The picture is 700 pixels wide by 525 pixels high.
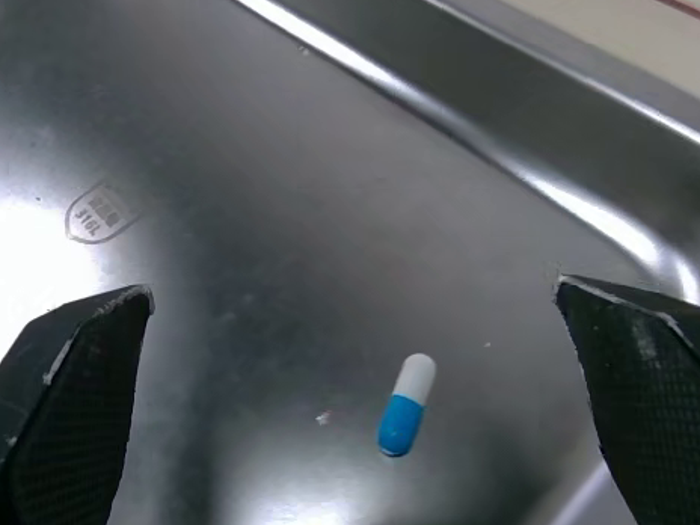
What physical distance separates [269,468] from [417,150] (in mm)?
94

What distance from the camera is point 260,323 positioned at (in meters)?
0.14

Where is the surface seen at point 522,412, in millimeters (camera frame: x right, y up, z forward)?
(36, -31, 127)

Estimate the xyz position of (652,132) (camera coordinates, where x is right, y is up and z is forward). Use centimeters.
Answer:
(7.0, 3.0, 14.2)

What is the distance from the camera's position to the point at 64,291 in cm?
14.5

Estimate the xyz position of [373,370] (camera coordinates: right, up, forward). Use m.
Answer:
(0.005, -0.024, 0.132)

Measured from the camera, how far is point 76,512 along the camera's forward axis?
6.6 centimetres

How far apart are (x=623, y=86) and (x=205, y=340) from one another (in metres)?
0.12

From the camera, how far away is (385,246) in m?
0.15

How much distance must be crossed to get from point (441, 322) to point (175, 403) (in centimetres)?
6.3

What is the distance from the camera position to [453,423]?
0.411 ft

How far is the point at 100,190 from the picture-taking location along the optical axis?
0.16m

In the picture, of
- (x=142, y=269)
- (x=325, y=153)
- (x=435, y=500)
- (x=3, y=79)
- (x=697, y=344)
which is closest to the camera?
(x=697, y=344)

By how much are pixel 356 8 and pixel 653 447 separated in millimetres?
155

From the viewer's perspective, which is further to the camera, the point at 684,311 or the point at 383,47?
the point at 383,47

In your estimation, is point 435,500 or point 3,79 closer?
point 435,500

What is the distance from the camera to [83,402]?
0.07 metres

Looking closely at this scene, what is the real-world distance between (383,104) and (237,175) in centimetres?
4.9

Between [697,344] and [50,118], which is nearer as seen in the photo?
[697,344]

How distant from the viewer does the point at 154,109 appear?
0.18 metres

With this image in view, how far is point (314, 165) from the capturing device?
165 mm

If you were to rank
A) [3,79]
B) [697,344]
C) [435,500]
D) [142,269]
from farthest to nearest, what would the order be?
1. [3,79]
2. [142,269]
3. [435,500]
4. [697,344]

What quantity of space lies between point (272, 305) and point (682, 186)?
9.8 cm
